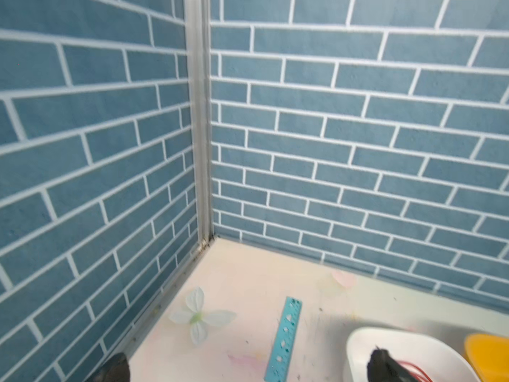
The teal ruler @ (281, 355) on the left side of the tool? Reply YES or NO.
NO
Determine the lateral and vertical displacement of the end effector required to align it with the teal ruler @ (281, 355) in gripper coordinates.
5.9 cm right, then 26.2 cm down
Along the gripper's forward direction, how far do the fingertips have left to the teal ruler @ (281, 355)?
roughly 19.4 cm
